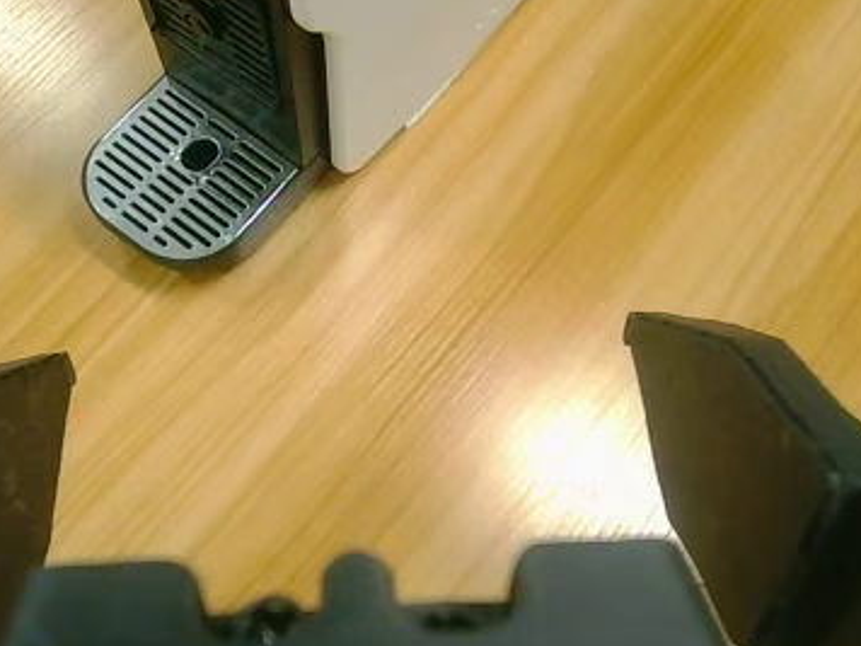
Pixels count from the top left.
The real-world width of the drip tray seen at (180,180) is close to 8.7 centimeters.
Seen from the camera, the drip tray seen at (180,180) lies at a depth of 32.5 centimeters.
